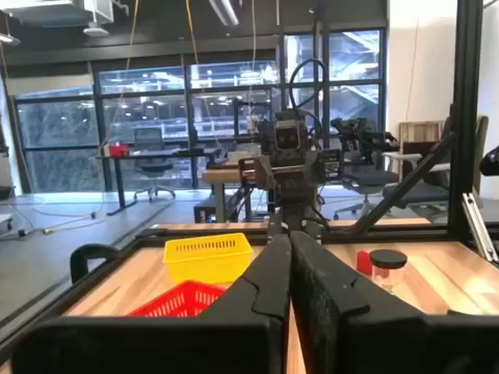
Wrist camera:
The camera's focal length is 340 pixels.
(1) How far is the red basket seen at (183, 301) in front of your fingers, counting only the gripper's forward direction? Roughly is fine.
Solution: 0.29 m forward.
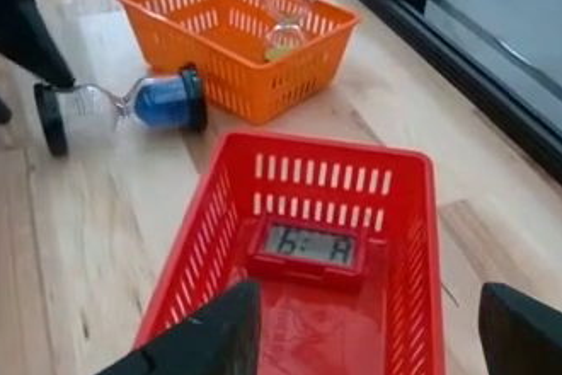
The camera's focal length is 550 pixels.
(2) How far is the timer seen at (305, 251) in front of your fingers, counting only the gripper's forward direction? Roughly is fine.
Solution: 0.17 m forward.
